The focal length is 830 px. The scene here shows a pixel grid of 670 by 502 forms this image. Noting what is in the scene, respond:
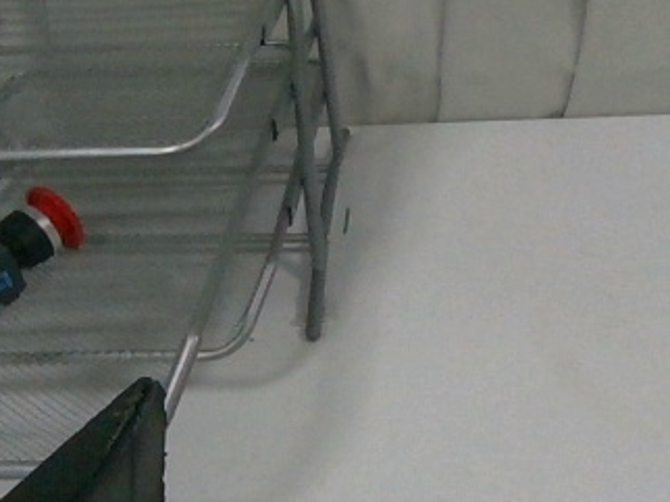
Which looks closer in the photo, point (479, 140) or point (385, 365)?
point (385, 365)

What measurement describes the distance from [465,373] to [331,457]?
0.095 metres

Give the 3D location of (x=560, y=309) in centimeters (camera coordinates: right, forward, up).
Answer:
(14.5, 52.7, -3.7)

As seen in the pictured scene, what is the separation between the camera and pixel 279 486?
0.431 meters

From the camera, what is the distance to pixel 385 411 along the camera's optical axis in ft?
1.535

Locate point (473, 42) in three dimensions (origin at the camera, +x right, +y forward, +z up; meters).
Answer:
(0.119, 0.694, 0.178)

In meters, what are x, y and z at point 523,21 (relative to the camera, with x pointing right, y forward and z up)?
(0.159, 0.681, 0.194)

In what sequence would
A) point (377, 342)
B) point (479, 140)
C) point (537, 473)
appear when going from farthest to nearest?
point (479, 140) → point (377, 342) → point (537, 473)

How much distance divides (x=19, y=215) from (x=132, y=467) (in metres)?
0.503

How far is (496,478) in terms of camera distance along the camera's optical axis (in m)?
0.423

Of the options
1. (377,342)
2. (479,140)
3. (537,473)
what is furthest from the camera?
(479,140)

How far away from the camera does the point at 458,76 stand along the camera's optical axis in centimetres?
71.6

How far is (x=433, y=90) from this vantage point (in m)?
0.731

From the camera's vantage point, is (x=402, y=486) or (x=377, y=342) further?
(x=377, y=342)

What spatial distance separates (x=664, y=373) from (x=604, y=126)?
1.024 ft

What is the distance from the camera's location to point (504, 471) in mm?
425

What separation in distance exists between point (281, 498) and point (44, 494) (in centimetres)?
35.7

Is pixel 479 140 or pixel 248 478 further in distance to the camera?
pixel 479 140

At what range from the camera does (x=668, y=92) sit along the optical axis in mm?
717

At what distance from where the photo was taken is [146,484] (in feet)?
0.318

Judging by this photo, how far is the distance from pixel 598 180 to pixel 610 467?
29.1 cm

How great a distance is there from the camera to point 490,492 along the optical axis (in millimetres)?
416

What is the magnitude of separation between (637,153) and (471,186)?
15.2 centimetres
